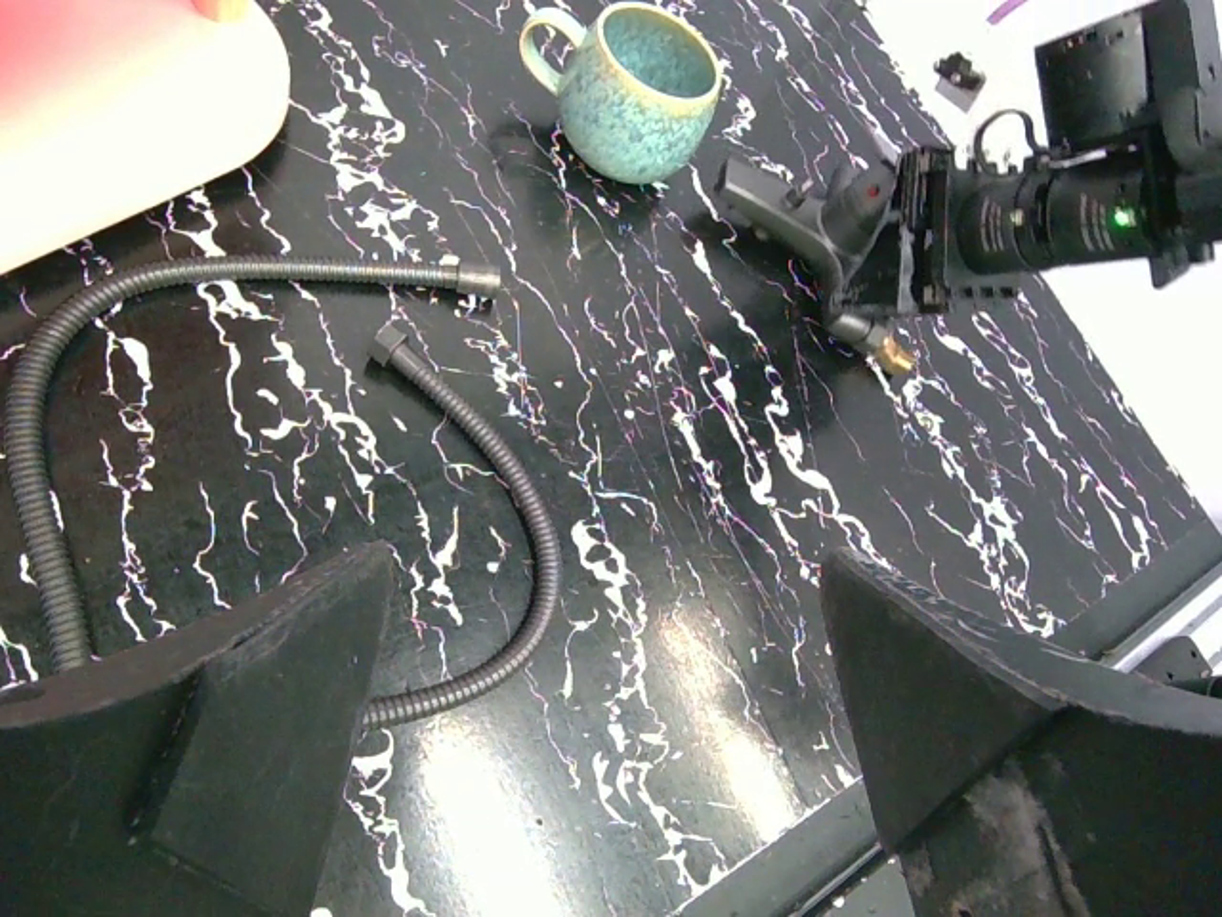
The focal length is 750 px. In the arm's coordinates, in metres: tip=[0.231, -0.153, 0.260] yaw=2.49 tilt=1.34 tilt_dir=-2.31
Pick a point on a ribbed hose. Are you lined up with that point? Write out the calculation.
Ribbed hose: pixel (413, 705)
Going straight down, the gripper lands at: (421, 716)
Gap right in the image ≈ -0.004 m
Gap up in the image ≈ 0.006 m
Image right, in the arm's axes = (cos(yaw), sin(yaw)) = (cos(2.49), sin(2.49)) = (-0.795, 0.606)
Image up, in the arm's axes = (-sin(yaw), cos(yaw)) = (-0.606, -0.795)
Move = gap right × image right + gap up × image up = -0.004 × (-0.795, 0.606) + 0.006 × (-0.606, -0.795) = (0.000, -0.007) m
Target = tip + move = (0.231, -0.153) + (0.000, -0.007) = (0.231, -0.160) m
Distance to move = √(0.000² + (-0.007)²) = 0.007 m
Lined up (within 0.02 m)? 0.007 < 0.02, so yes
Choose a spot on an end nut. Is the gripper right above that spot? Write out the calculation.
End nut: pixel (392, 335)
Going straight down, the gripper lands at: (421, 716)
Gap right in the image ≈ -0.042 m
Gap up in the image ≈ 0.199 m
Image right, in the arm's axes = (cos(yaw), sin(yaw)) = (cos(2.49), sin(2.49)) = (-0.795, 0.606)
Image up, in the arm's axes = (-sin(yaw), cos(yaw)) = (-0.606, -0.795)
Move = gap right × image right + gap up × image up = -0.042 × (-0.795, 0.606) + 0.199 × (-0.606, -0.795) = (-0.087, -0.184) m
Target = tip + move = (0.231, -0.153) + (-0.087, -0.184) = (0.144, -0.337) m
Distance to move = √((-0.087)² + (-0.184)²) = 0.204 m
Lined up (within 0.02 m)? 0.204 ≥ 0.02, so no
